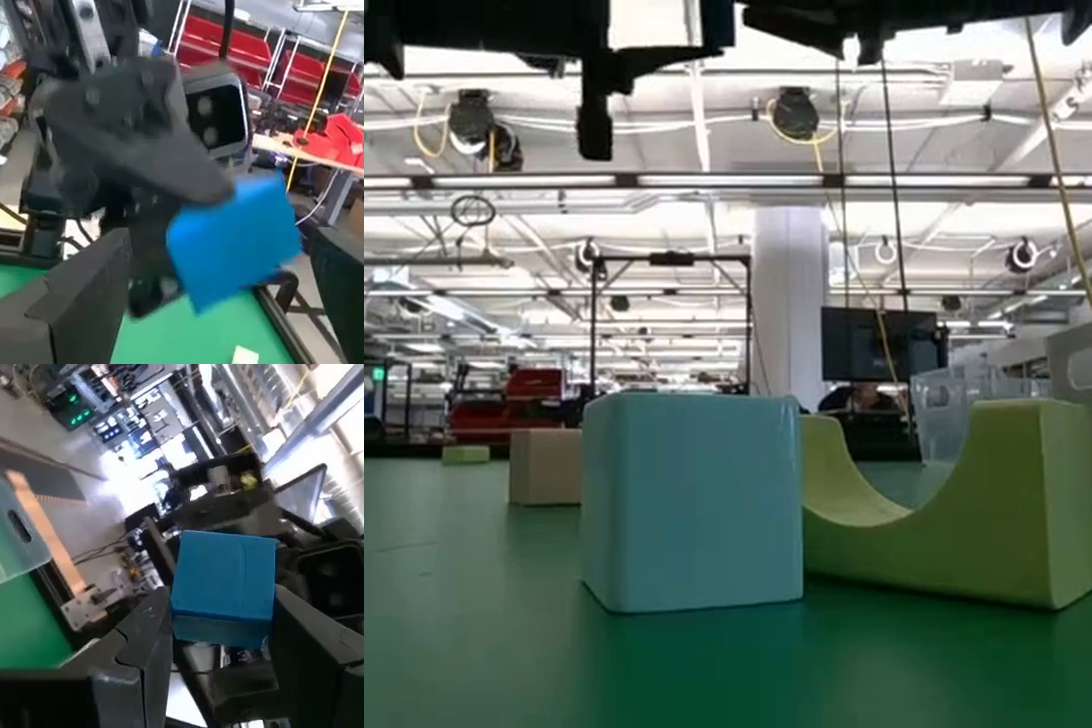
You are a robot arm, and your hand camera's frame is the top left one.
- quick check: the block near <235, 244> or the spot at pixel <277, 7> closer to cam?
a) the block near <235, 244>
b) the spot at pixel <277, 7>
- a
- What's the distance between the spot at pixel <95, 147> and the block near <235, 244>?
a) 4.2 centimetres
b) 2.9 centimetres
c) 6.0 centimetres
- c
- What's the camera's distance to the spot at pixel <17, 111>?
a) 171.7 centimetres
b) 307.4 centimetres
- b
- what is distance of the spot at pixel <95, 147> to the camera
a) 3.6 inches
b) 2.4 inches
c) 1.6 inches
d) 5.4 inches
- d
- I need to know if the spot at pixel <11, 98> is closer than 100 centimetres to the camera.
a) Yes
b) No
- b
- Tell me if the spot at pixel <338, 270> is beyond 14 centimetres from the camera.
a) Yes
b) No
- b
